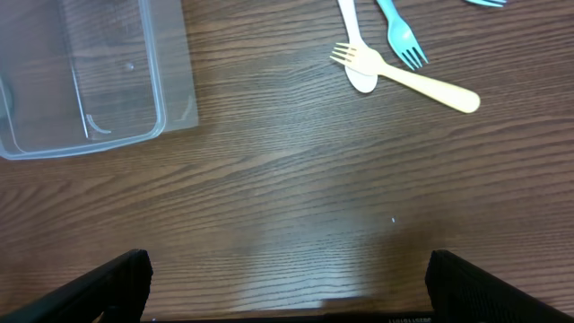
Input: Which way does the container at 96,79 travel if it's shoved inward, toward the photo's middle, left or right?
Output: right
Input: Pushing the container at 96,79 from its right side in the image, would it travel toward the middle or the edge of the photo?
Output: the edge
